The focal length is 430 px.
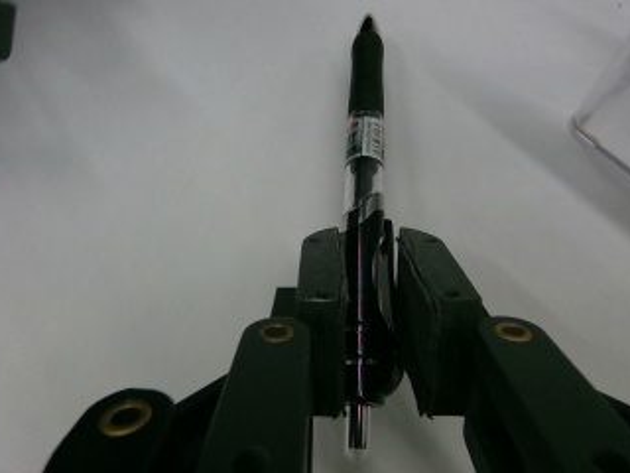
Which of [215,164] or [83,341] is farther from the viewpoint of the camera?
[215,164]

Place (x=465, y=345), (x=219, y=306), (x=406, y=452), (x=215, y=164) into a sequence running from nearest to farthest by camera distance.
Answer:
(x=465, y=345) < (x=406, y=452) < (x=219, y=306) < (x=215, y=164)

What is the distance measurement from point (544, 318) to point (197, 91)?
14.7cm

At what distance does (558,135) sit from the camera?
0.485 feet

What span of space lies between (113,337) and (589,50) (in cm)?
20.1

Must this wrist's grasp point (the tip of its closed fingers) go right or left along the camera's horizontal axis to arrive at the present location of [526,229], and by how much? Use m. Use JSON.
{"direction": "right", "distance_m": 0.054}

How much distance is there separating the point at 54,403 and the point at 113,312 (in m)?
0.028

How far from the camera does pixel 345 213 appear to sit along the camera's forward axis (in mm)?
99

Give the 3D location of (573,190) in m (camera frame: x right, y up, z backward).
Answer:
(0.086, 0.015, -0.138)

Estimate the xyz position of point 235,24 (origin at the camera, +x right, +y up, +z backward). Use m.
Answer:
(-0.034, 0.092, -0.186)

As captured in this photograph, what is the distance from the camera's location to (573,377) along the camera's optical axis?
54 mm

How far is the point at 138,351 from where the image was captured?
0.413 feet

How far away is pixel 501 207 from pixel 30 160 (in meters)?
0.168

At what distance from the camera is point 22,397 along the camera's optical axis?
122 mm

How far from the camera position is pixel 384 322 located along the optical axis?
86 millimetres

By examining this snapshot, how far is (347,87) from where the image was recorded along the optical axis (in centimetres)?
16.5

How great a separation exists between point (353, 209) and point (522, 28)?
0.440ft

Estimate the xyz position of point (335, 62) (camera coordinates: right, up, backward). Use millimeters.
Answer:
(9, 70, -172)

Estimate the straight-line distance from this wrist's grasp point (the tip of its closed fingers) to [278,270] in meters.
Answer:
0.033

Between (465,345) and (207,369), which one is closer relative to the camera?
(465,345)

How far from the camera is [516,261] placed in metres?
0.129

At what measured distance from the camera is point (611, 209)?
13.4 cm

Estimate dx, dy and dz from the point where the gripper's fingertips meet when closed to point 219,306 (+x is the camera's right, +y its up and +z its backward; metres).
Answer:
(-0.042, -0.015, -0.018)

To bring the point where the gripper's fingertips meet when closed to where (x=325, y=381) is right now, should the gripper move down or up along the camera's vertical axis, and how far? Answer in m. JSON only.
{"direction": "down", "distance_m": 0.017}

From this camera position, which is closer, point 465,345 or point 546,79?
point 465,345

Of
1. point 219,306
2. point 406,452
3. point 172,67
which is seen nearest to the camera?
point 406,452
